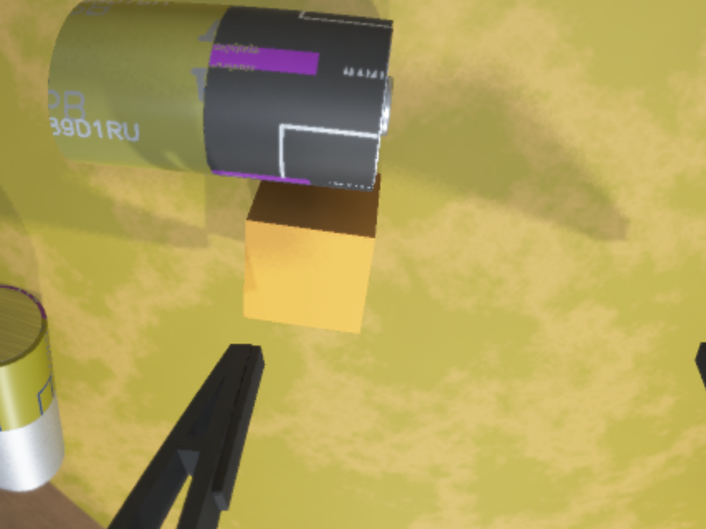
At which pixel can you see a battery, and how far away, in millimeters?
(222, 91), 111 millimeters

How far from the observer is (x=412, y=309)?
17.9 centimetres

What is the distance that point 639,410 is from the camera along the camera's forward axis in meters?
0.198

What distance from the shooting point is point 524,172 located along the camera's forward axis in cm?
15.1

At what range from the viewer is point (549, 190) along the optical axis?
0.504 ft

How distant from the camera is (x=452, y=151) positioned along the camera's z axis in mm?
150

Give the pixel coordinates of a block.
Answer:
[310, 253]

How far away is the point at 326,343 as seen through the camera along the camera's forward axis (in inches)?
7.42

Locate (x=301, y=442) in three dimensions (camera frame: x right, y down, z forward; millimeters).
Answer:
(-17, 58, 217)

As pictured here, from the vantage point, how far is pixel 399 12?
132 millimetres

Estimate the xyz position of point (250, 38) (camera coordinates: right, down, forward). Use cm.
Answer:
(-1.8, -3.8, 11.2)

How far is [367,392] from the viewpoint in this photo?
7.86 inches
